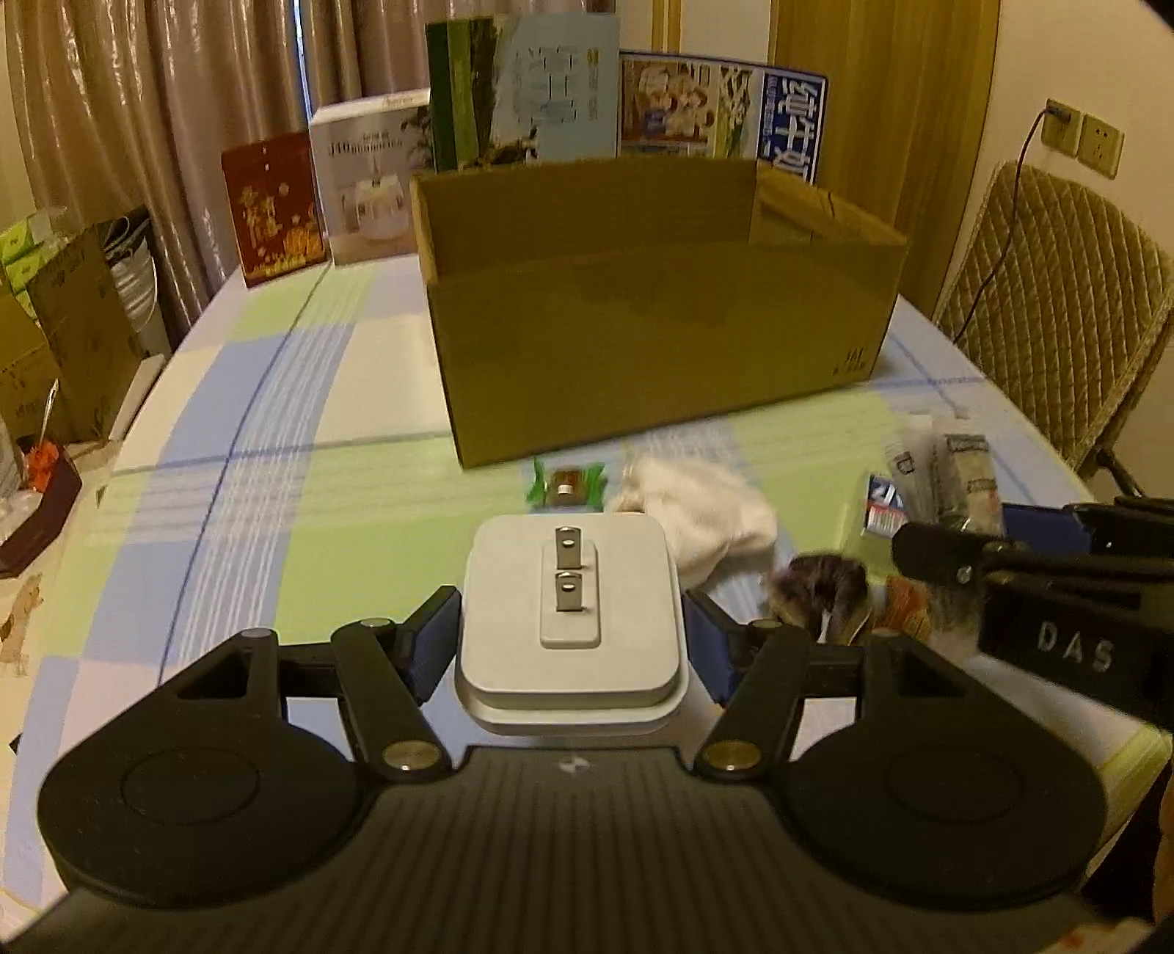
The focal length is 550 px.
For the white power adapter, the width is 5.5 cm.
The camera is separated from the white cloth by 25.7 cm.
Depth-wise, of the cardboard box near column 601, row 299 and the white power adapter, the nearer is the white power adapter.
